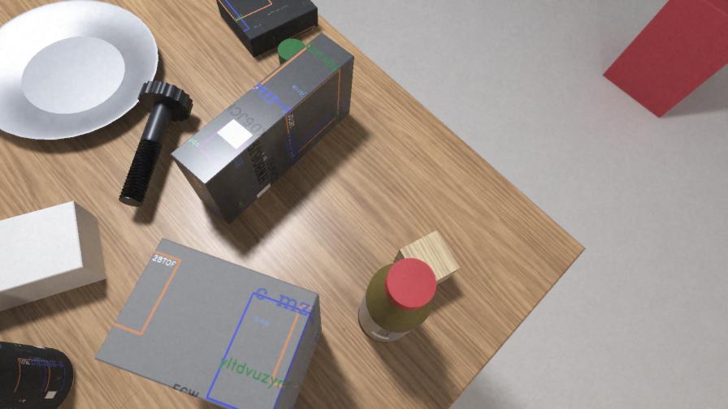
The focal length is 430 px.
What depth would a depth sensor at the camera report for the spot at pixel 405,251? Approx. 37.1 cm.
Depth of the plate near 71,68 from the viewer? Approx. 45.5 cm.
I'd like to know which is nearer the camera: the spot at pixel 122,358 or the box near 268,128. The spot at pixel 122,358.
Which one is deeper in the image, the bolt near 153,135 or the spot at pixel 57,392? The bolt near 153,135.
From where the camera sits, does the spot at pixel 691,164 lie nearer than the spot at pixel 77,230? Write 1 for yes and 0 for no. 0
